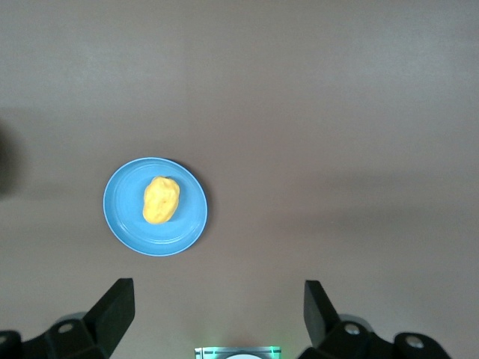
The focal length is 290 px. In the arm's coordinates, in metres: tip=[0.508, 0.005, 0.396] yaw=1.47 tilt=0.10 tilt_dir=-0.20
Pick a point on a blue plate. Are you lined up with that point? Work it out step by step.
Blue plate: at (168, 238)
Spot straight below the gripper: (235, 166)
Error right in the image ≈ -0.135 m
Error up in the image ≈ -0.144 m
Image right, in the arm's axes = (cos(yaw), sin(yaw)) = (cos(1.47), sin(1.47)) = (0.101, 0.995)
Image up, in the arm's axes = (-sin(yaw), cos(yaw)) = (-0.995, 0.101)
Move = error right · image right + error up · image up = -0.135 · (0.101, 0.995) + (-0.144) · (-0.995, 0.101) = (0.130, -0.149) m
New position = tip + move = (0.508, 0.005) + (0.130, -0.149) = (0.638, -0.144) m
Distance to move = √(0.130² + (-0.149)²) = 0.198 m
Lined up (within 0.02 m)? 0.198 ≥ 0.02, so no
